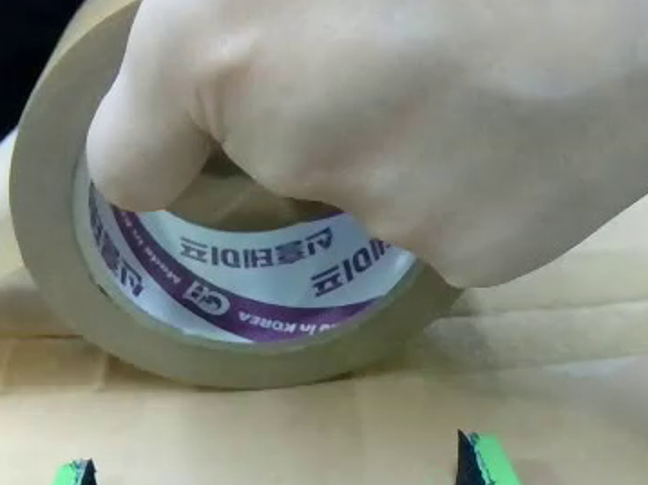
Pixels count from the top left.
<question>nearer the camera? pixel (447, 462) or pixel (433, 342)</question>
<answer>pixel (447, 462)</answer>
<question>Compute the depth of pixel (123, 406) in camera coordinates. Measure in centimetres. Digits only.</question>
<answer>30.0</answer>
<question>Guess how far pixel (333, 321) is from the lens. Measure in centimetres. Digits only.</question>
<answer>29.1</answer>
